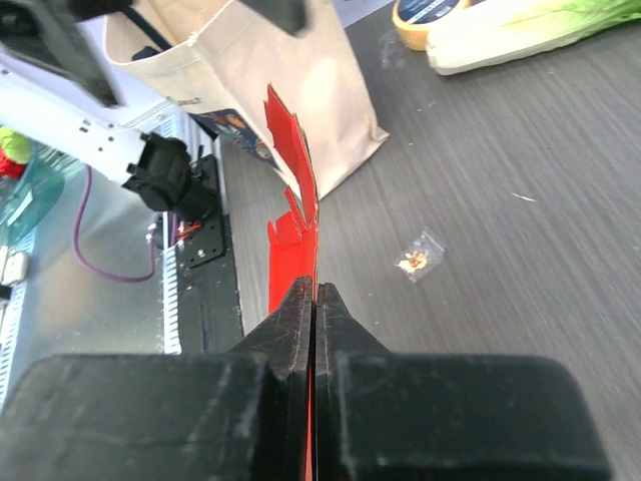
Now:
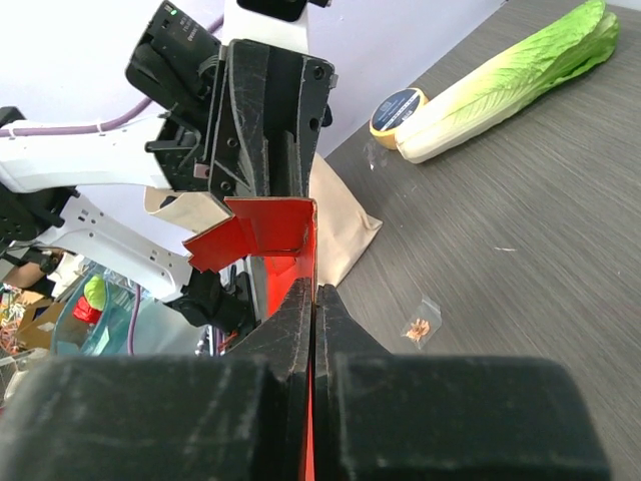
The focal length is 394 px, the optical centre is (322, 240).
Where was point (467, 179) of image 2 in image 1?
[496, 109]
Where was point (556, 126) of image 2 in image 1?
[610, 72]
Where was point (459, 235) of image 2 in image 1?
[475, 171]
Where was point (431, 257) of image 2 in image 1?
[439, 187]
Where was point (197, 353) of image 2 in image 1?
[149, 238]
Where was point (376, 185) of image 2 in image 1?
[386, 89]
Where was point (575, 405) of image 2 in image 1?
on the gripper
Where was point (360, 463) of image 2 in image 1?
on the gripper
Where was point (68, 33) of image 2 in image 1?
out of view
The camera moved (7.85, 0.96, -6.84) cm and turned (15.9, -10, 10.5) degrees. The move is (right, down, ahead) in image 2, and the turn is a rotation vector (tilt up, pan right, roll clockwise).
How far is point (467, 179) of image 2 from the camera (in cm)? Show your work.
Match in image 1: (496, 109)
Lens distortion: small
Without the rotation = (496, 109) rotated by (-15.9, 10, -10.5) degrees = (552, 180)
Disparity in x = 552 - 467 = 85 px
Pixels from centre = 552 - 322 = 230 px
Depth = (focal length · move right - pixels from centre · move ahead) / disparity = (394 · 7.85 - 230 · (-6.84)) / 85 = (3092.9 - (-1573.2)) / 85 = 4666.1 / 85 = 54.9 cm
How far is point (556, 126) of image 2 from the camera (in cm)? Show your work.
Match in image 1: (610, 72)
Lens distortion: small
Without the rotation = (610, 72) rotated by (-15.9, 10, -10.5) degrees = (665, 119)
Disparity in x = 665 - 556 = 109 px
Pixels from centre = 665 - 322 = 343 px
Depth = (focal length · move right - pixels from centre · move ahead) / disparity = (394 · 7.85 - 343 · (-6.84)) / 109 = (3092.9 - (-2346.12)) / 109 = 5439.02 / 109 = 49.9 cm
